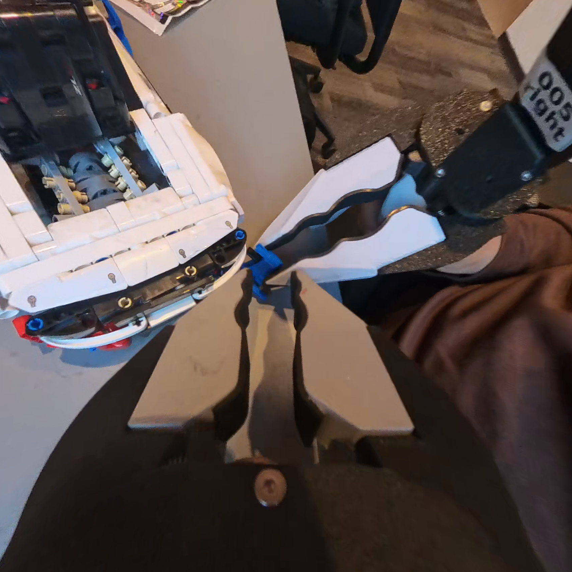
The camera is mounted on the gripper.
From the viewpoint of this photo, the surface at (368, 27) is 181 cm away.
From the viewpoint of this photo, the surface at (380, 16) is 79 cm away.
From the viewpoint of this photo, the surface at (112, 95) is 12 cm away.
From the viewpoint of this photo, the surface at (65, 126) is 12 cm away.
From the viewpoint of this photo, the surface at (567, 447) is 15 cm away.
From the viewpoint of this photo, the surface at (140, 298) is 12 cm away.
